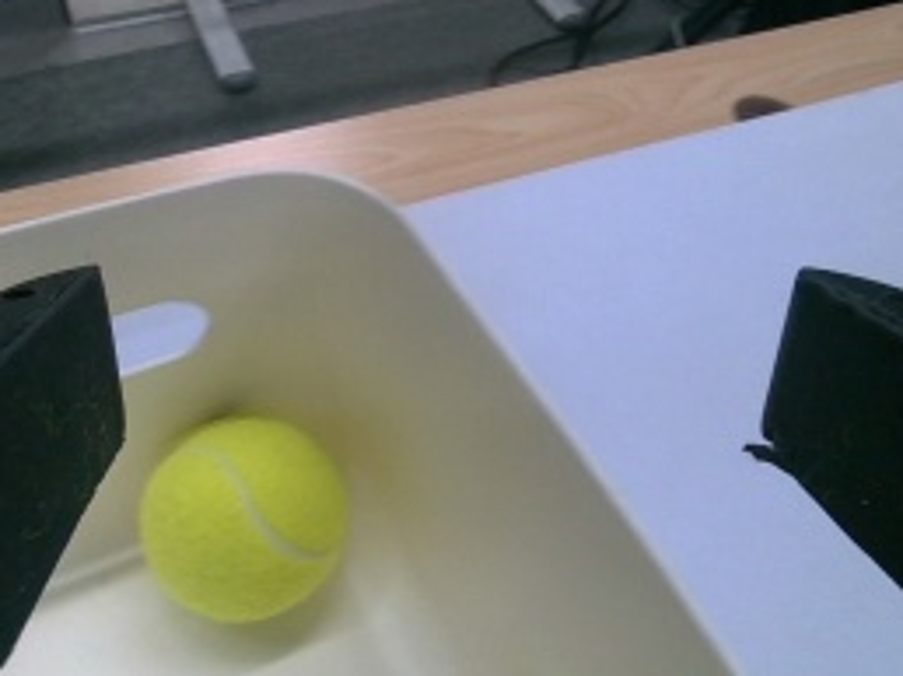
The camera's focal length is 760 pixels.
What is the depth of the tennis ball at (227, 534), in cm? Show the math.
Actual size ≈ 6.6 cm
Edges: (169, 593), (318, 445)
Size in pixels = sqrt((318 - 169)^2 + (593 - 445)^2) = 210 px
Depth = focal length * actual size / size in pixels = 760 * 6.6 / 210 = 23.9 cm
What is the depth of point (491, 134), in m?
0.47
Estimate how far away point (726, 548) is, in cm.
29.7
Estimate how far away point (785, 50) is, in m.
0.56
